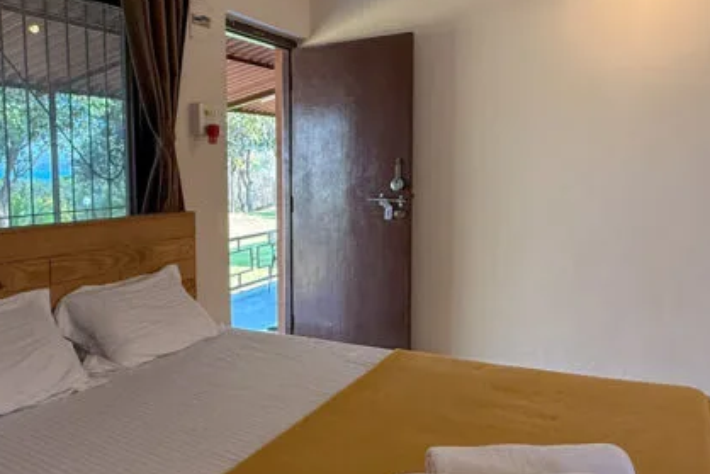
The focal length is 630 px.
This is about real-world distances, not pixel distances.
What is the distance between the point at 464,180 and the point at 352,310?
42.0 inches

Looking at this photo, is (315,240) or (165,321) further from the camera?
(315,240)

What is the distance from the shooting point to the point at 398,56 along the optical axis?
12.3 ft

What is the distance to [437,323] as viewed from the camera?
3.96 m

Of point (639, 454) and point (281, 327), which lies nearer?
point (639, 454)

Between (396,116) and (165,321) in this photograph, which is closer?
(165,321)

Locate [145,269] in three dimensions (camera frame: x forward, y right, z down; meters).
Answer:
(2.64, -0.91, 0.14)

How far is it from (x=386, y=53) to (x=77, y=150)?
1.92m

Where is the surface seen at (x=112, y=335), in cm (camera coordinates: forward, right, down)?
(214, -86, 35)

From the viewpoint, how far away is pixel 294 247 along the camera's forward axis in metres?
4.22

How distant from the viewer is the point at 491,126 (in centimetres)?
367

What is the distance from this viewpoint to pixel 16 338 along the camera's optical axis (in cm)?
184

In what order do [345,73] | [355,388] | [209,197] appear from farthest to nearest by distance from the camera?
[345,73]
[209,197]
[355,388]

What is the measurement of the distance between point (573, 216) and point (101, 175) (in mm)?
2460

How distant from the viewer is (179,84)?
2915mm

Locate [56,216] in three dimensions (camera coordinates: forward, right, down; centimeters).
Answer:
(258, -128, -9)

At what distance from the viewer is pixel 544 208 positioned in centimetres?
358

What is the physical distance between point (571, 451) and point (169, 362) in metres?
1.40

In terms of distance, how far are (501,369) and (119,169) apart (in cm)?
192

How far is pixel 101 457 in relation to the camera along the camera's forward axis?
1466mm

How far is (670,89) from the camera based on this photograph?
127 inches

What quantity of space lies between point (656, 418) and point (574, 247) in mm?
1856

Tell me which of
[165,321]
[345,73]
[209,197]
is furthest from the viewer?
[345,73]
